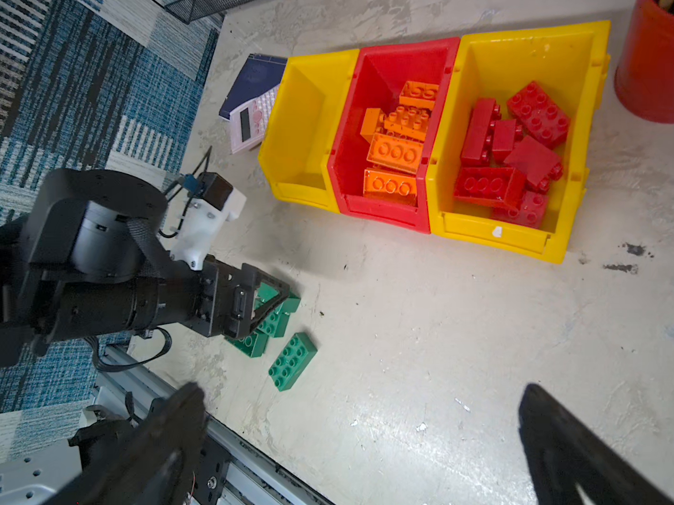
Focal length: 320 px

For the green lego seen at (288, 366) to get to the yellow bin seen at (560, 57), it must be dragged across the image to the right.
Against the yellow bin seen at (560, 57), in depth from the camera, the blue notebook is farther.
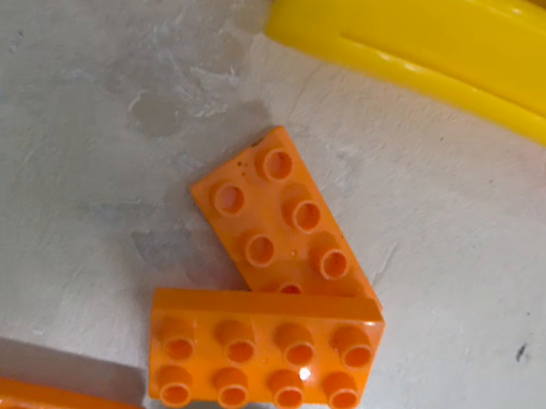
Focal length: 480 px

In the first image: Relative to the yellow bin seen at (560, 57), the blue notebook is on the left in the image.
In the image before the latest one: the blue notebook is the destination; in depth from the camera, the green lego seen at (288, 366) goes farther
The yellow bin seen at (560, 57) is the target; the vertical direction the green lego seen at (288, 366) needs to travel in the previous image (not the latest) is up.
